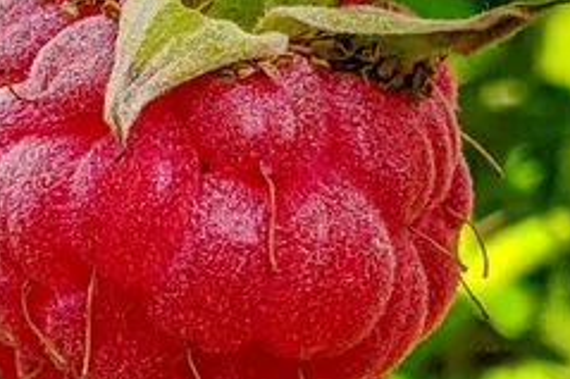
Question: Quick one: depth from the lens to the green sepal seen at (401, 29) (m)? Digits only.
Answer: 0.090

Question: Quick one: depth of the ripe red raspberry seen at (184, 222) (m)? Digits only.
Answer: 0.092

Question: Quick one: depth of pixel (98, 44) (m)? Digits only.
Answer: 0.093

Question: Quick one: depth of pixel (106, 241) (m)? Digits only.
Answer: 0.093

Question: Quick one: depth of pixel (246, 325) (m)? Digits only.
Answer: 0.093

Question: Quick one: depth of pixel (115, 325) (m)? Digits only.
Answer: 0.095

